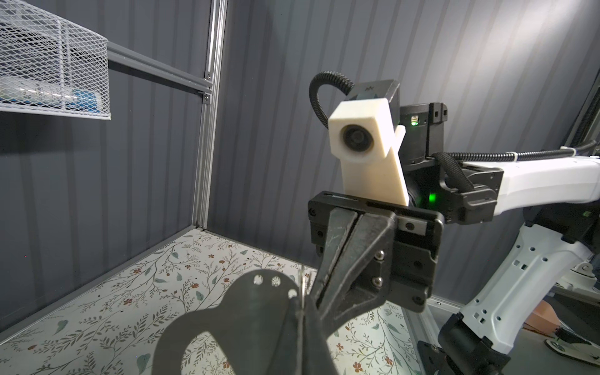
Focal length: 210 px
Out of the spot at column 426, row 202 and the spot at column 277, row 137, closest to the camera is the spot at column 426, row 202.
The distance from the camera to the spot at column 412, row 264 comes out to 15.2 cm.
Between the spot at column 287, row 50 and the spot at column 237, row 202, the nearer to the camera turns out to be the spot at column 287, row 50.
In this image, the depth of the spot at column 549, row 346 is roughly 57.9 cm.
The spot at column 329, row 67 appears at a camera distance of 61.7 cm.
